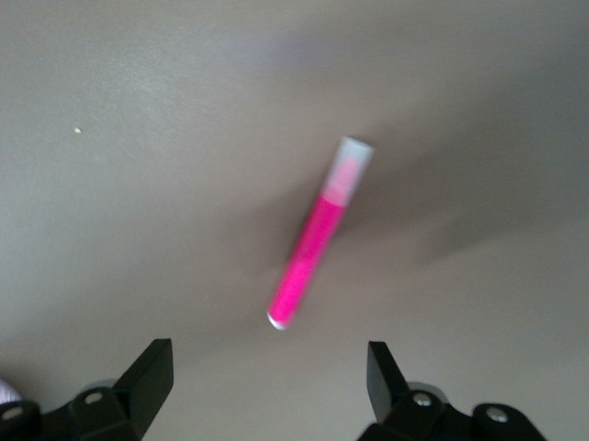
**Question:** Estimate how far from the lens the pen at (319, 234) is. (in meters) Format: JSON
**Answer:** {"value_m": 0.213}

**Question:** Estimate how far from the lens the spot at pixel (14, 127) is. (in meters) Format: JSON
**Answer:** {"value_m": 0.196}

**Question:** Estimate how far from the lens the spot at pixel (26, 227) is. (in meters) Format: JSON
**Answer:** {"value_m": 0.222}

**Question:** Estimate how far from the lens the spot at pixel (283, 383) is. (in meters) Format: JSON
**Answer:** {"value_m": 0.268}

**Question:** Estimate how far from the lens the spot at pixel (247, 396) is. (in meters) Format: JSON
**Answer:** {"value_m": 0.275}

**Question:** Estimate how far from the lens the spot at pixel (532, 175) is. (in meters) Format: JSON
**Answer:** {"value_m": 0.194}

